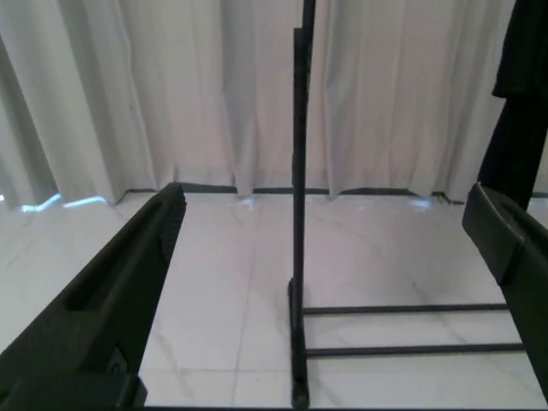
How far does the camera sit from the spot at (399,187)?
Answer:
about 1.64 meters
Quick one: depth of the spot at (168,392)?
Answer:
about 0.85 meters
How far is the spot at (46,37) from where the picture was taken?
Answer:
about 1.30 meters
